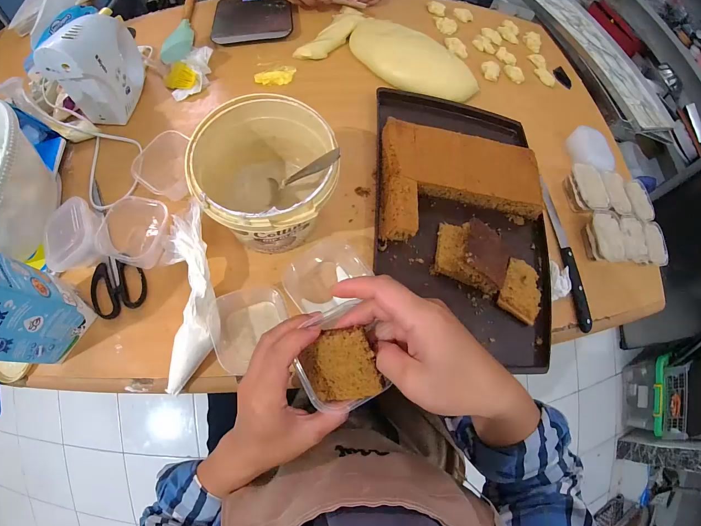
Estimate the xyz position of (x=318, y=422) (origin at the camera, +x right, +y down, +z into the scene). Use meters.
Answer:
(-0.021, 0.122, 0.240)

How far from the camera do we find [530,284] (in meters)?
0.384

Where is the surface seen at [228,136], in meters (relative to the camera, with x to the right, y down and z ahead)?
(-0.113, -0.124, 0.298)

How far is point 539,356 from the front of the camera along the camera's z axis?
36.3cm

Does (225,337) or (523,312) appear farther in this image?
(523,312)

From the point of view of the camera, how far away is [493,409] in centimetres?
19.6

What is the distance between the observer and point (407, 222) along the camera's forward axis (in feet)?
1.174

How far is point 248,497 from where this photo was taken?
0.224m

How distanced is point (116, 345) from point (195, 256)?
0.504 feet

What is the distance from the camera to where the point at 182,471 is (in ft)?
0.894

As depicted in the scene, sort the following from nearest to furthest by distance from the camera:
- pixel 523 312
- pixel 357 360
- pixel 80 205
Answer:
1. pixel 357 360
2. pixel 80 205
3. pixel 523 312

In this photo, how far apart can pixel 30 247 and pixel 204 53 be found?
374 mm

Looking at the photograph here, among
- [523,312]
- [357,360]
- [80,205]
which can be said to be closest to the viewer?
[357,360]

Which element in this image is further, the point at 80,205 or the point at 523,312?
the point at 523,312

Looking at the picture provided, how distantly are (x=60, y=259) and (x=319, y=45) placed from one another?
47.0 cm

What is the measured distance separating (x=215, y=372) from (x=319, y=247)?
17.9 centimetres

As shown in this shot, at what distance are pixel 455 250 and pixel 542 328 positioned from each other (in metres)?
0.158

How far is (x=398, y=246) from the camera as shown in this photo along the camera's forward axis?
15.43 inches

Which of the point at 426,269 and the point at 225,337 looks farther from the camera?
the point at 426,269

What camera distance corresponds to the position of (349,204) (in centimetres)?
39.9

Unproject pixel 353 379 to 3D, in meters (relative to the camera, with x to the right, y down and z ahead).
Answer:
(0.004, 0.088, 0.248)

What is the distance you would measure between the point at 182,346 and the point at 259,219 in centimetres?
15.0

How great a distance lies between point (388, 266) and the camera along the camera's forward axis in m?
0.377
